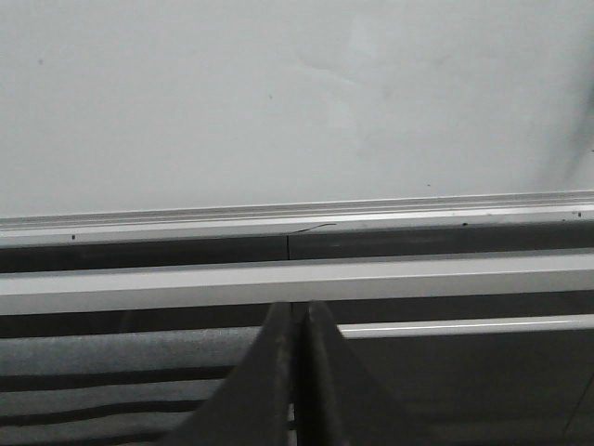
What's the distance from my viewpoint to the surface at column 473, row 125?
Close to 0.223 meters.
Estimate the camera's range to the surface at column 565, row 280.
Around 0.279 meters.
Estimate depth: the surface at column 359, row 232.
That's 0.253 meters.
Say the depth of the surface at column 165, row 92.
About 0.220 meters.
